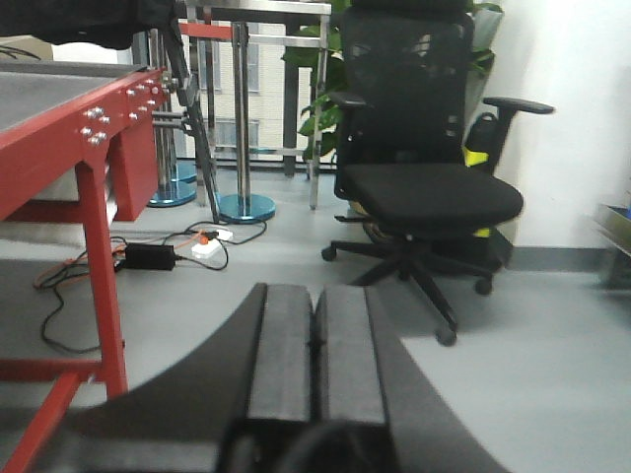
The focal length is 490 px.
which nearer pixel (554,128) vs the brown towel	Can't see any brown towel
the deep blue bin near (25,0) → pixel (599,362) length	Not visible
